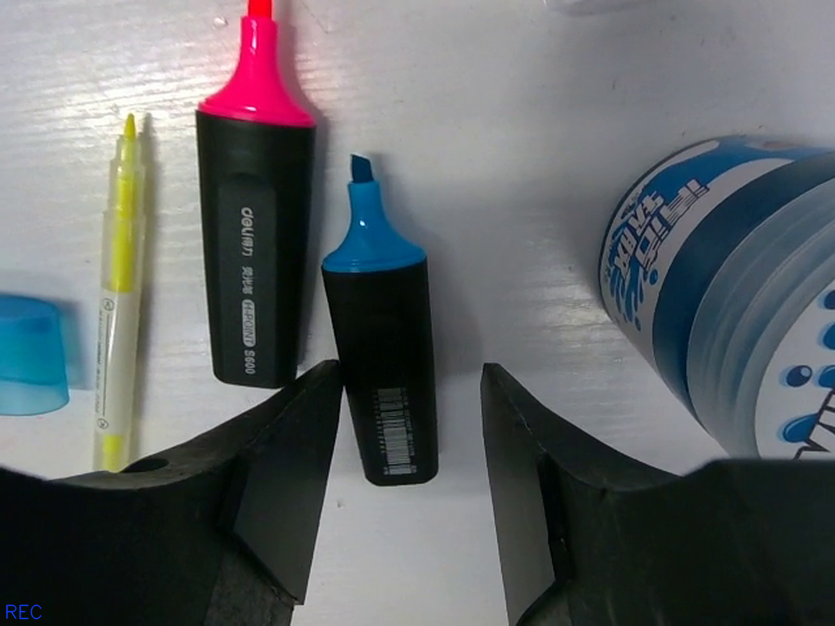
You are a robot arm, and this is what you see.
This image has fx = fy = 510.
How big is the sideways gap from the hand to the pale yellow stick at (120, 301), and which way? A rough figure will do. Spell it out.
Eight centimetres left.
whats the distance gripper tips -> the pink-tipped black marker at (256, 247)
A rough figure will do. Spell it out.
Six centimetres.
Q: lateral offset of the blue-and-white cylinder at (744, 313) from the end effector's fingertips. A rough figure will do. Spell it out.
Six centimetres right.
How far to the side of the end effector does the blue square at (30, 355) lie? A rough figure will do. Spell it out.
Eleven centimetres left.
